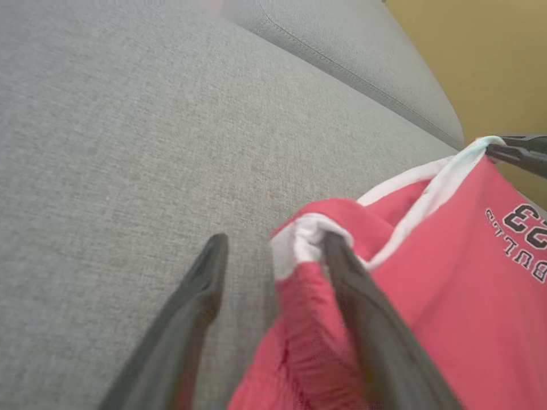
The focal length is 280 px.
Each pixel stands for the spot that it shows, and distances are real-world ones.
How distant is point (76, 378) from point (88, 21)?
190 mm

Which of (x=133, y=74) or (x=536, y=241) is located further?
(x=536, y=241)

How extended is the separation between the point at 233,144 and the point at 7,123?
95 millimetres

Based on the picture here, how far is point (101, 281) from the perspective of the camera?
91mm

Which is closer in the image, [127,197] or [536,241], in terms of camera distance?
[127,197]

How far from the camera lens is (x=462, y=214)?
0.153 metres

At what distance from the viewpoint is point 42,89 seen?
0.120 m

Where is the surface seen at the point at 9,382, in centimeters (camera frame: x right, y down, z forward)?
(-6.9, 4.7, 7.0)

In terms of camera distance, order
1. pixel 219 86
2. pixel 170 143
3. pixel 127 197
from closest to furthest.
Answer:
1. pixel 127 197
2. pixel 170 143
3. pixel 219 86

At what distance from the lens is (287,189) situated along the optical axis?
0.492 feet

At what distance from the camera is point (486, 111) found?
0.622m

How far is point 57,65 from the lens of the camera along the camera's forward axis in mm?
131

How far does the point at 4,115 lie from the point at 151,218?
0.073 meters

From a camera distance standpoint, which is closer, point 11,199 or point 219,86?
point 11,199

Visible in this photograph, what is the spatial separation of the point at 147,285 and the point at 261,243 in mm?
49

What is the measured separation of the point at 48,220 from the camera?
0.093 meters

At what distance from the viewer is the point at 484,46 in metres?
0.674

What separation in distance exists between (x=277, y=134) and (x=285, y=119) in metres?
0.021

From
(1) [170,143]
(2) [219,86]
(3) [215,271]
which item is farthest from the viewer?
(2) [219,86]

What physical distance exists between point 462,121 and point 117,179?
2.594 feet

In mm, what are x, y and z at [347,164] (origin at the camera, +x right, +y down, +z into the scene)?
(51, -28, 191)

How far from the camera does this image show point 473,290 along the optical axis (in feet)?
0.503

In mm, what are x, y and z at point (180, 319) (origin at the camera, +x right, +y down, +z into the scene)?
(-22, 27, 66)
